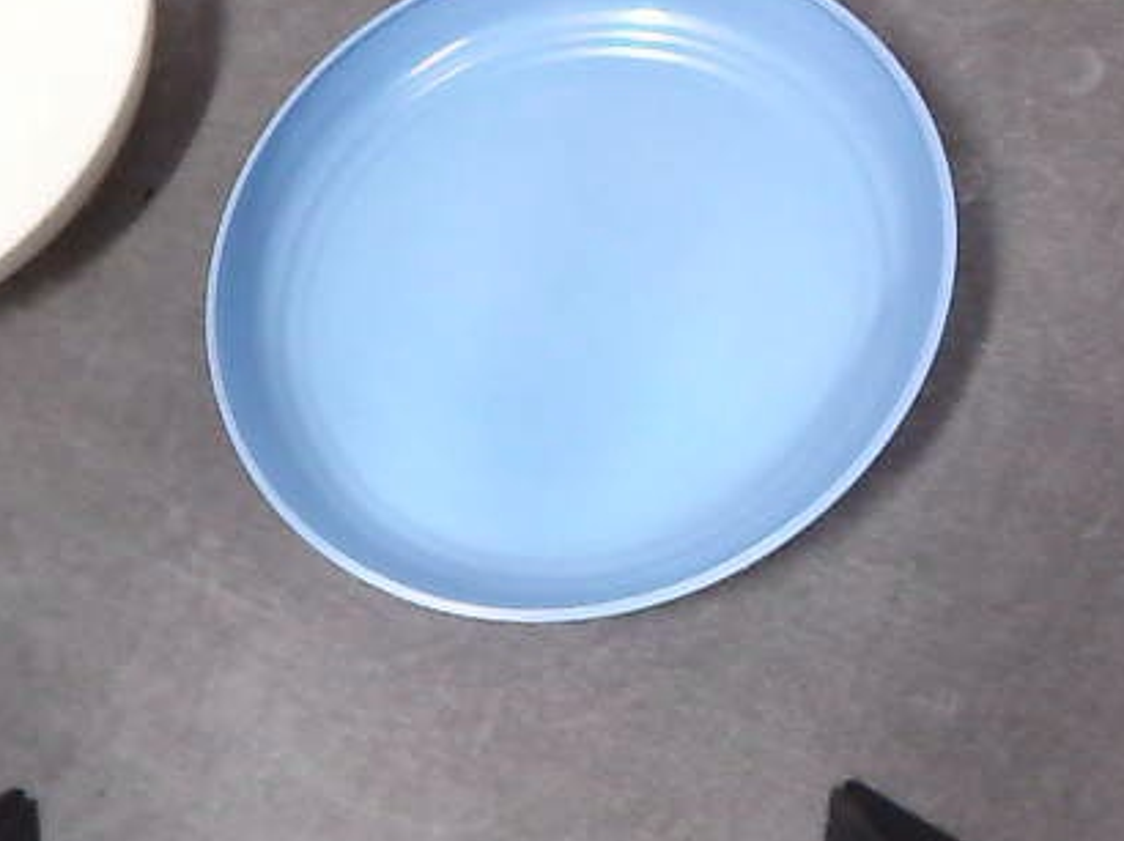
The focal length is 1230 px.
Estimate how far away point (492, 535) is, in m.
0.334
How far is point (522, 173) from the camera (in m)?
0.365
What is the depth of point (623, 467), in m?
0.332
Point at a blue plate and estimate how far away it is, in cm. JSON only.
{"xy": [585, 275], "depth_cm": 35.2}
